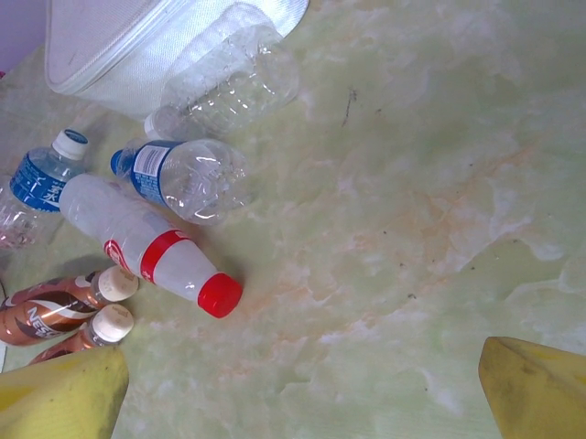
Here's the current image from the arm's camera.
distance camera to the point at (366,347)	0.219 m
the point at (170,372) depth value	0.304 m
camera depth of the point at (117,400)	0.091 m
